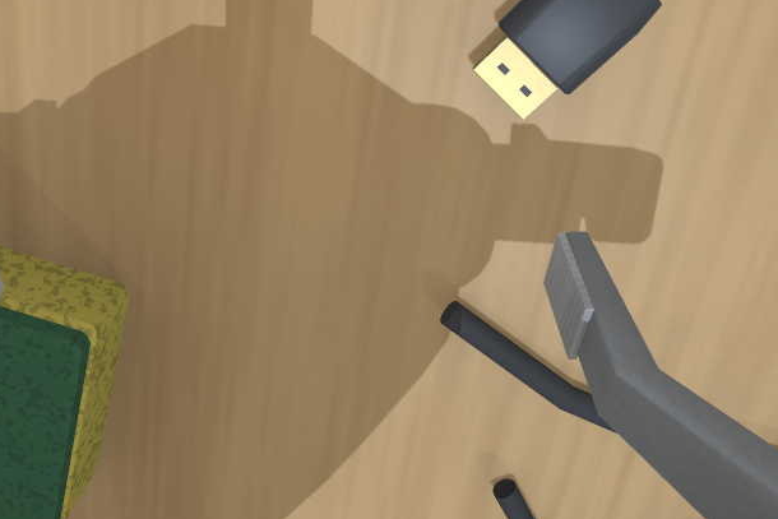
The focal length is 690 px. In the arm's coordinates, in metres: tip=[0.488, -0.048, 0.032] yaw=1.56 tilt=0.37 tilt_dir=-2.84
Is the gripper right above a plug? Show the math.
Plug: at (566, 27)
Spot straight below the gripper: (306, 181)
Error right in the image ~ 0.051 m
Error up in the image ~ 0.035 m
Image right, in the arm's axes = (cos(yaw), sin(yaw)) = (cos(1.56), sin(1.56)) = (0.011, 1.000)
Image up, in the arm's axes = (-sin(yaw), cos(yaw)) = (-1.000, 0.011)
Move = error right * image right + error up * image up = 0.051 * (0.011, 1.000) + 0.035 * (-1.000, 0.011) = (-0.034, 0.051) m
Target = tip + move = (0.488, -0.048) + (-0.034, 0.051) = (0.454, 0.003) m
Length of the move = sqrt((-0.034)**2 + 0.051**2) = 0.061 m
Lined up (within 0.02 m)? 0.061 >= 0.02, so no
